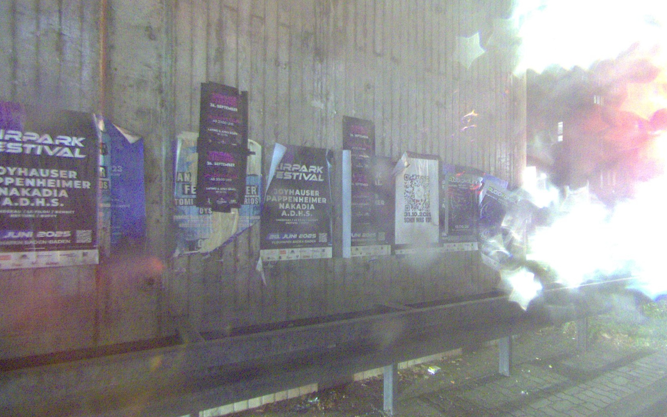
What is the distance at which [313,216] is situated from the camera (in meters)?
2.93

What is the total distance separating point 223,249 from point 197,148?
2.19 feet

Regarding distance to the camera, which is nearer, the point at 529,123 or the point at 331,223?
the point at 331,223

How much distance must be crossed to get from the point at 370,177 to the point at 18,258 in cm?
239

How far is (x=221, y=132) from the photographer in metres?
2.57

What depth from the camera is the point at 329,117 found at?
9.92ft

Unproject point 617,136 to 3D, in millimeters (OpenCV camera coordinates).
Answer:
(39312, -9602, 50977)

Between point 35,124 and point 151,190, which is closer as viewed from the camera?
point 35,124

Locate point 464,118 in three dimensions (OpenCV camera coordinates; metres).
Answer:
(1.37, -0.90, 3.89)

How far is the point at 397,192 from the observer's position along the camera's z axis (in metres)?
3.41

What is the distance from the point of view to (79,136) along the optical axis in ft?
7.08

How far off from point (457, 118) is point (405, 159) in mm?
848

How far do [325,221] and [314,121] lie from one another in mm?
754

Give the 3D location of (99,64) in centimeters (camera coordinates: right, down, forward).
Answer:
(-136, -80, 221)

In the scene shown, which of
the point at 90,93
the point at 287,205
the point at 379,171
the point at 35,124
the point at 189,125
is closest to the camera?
the point at 35,124

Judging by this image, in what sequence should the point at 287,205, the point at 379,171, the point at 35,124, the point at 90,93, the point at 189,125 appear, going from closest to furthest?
1. the point at 35,124
2. the point at 90,93
3. the point at 189,125
4. the point at 287,205
5. the point at 379,171

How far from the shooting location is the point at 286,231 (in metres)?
2.82

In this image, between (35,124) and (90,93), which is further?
(90,93)

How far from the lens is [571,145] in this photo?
1661 inches

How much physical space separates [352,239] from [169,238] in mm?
1397

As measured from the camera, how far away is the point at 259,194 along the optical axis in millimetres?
2708

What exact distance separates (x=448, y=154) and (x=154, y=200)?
2.69 meters

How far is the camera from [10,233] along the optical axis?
2.00m
